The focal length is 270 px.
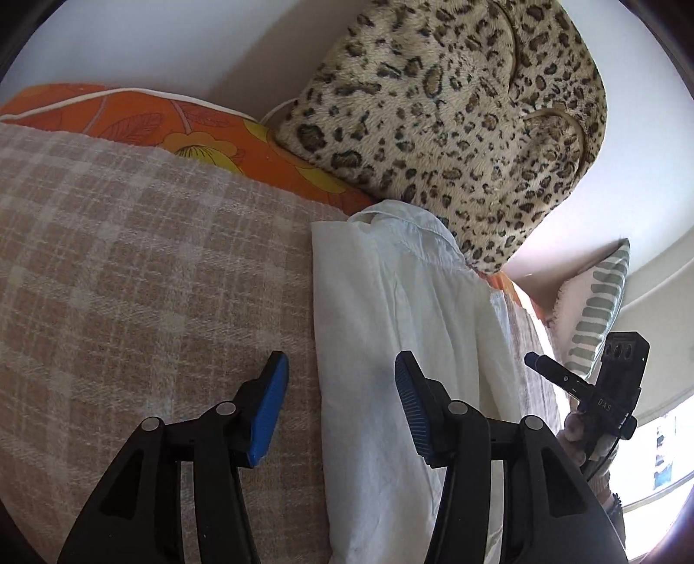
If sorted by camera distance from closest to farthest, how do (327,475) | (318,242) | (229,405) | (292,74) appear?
(229,405)
(327,475)
(318,242)
(292,74)

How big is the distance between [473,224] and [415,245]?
12.8 cm

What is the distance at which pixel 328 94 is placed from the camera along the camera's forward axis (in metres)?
0.174

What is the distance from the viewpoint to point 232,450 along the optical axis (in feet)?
0.205

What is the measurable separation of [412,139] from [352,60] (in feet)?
0.298

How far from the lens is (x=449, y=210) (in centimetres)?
26.8

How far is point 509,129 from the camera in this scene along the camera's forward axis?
214 millimetres

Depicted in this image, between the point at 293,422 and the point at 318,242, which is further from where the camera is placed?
the point at 318,242

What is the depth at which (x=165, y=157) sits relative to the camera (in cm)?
12.8

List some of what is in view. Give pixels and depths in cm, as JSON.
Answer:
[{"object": "leopard cushion", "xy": [455, 109], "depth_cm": 19.4}, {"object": "bed", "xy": [130, 282], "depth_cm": 9.4}, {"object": "shirt", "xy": [391, 347], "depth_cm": 13.4}]

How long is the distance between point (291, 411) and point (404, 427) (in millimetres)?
55

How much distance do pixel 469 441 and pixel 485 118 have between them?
0.918ft

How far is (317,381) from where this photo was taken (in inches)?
5.12

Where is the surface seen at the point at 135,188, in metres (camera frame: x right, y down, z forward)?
(-0.114, -0.054, 0.109)

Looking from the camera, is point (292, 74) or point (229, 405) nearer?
point (229, 405)

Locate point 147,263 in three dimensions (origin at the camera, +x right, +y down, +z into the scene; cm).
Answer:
(-9.1, -1.1, 10.2)

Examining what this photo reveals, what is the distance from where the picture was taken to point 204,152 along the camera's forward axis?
0.152 m

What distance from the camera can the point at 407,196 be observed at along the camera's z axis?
244 mm
